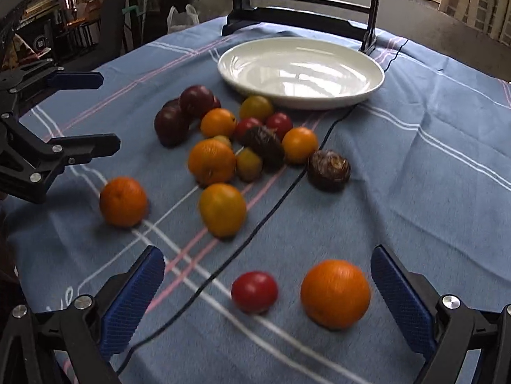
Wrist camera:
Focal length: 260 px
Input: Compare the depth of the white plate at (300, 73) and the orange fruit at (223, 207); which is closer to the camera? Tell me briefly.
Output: The closer one is the orange fruit.
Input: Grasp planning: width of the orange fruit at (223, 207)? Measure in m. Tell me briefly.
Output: About 0.035 m, judging by the image.
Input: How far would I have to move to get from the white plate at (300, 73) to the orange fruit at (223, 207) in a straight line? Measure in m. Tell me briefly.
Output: approx 0.297 m
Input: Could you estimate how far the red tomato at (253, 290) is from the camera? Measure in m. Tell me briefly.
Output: Somewhere near 0.150 m.
